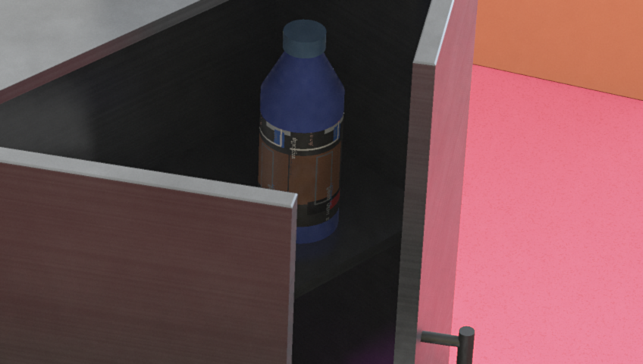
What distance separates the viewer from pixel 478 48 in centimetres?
377.0

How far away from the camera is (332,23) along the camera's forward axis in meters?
2.007

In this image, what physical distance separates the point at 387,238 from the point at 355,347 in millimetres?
198

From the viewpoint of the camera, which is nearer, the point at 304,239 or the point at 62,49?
the point at 62,49

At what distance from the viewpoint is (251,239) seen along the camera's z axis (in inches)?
61.07

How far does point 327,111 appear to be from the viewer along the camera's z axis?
190.4 centimetres

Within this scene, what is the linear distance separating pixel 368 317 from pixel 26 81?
0.558m

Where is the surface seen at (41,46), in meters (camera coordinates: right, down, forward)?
(-0.171, -0.082, 1.657)

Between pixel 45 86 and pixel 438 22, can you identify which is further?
pixel 45 86

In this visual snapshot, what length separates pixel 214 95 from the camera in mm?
2048

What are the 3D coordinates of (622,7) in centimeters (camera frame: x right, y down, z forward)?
(40.4, -23.4, 365.7)

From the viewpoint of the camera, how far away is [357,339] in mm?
2141

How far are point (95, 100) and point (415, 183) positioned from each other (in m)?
0.336

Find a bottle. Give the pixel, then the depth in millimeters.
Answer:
[303,130], 1906 millimeters

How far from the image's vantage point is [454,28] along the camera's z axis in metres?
1.748

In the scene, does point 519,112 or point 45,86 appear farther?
point 519,112

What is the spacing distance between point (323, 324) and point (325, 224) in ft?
0.726

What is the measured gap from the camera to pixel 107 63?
6.388 ft
